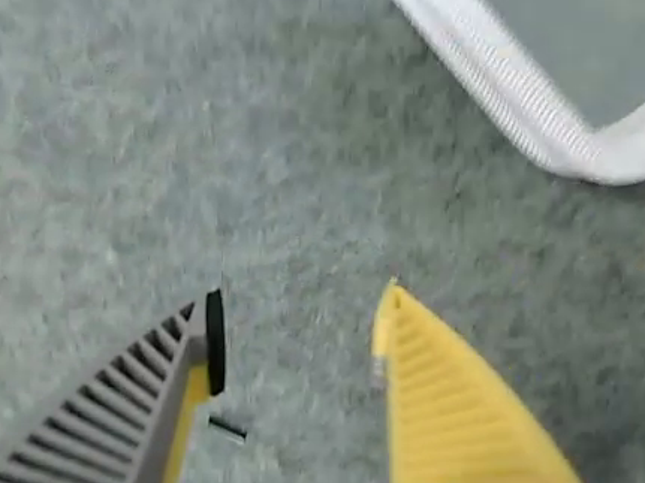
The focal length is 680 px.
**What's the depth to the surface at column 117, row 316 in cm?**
19.0 centimetres.

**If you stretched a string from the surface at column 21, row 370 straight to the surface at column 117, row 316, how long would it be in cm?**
3.2 centimetres.

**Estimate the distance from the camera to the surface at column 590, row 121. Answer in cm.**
19.4 centimetres.

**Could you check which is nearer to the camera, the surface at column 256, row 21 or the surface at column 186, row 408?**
The surface at column 186, row 408.

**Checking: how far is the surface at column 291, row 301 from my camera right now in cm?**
19.4 centimetres.

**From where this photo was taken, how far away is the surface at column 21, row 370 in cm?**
18.9 centimetres.

